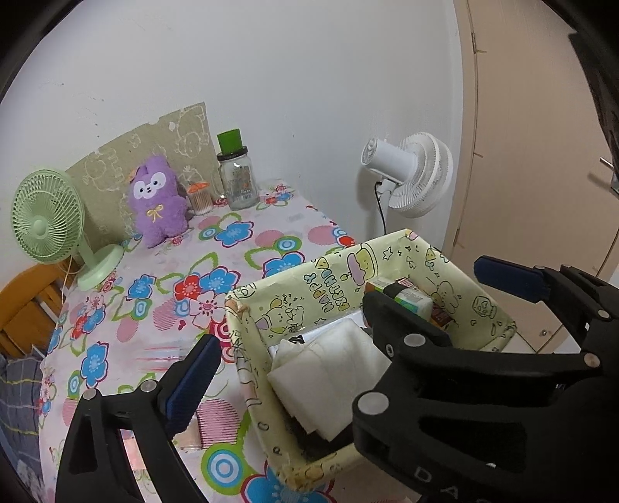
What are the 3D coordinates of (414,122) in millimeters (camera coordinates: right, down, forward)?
(398, -577, 734)

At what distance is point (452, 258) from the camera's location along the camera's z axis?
1210 mm

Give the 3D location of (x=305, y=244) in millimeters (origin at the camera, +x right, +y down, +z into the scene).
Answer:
(-12, -44, 398)

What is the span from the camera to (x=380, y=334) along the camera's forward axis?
84 millimetres

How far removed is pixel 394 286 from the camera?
0.705 ft

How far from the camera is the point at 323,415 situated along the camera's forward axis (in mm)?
134

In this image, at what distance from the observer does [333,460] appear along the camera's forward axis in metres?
0.09

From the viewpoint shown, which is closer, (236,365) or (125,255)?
(236,365)

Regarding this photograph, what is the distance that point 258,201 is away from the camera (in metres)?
0.55

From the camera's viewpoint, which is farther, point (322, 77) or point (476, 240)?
point (476, 240)

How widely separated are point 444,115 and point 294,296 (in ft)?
3.50

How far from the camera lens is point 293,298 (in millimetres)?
215

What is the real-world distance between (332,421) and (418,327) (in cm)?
10.0

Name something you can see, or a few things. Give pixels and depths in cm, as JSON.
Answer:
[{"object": "purple plush", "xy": [156, 201], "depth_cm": 43.9}, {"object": "green lid", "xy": [229, 141], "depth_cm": 43.6}, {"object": "white folded cloth", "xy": [329, 372], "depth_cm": 15.7}, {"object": "yellow cartoon-print box", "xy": [310, 286], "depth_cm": 21.5}, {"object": "green tissue pack", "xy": [411, 300], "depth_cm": 18.8}, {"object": "small orange-lidded tub", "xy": [201, 197], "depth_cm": 52.4}]

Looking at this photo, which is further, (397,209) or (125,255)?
(397,209)

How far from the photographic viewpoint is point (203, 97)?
43.7 cm

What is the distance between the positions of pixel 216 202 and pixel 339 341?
55.9cm

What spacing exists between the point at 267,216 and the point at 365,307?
423 mm
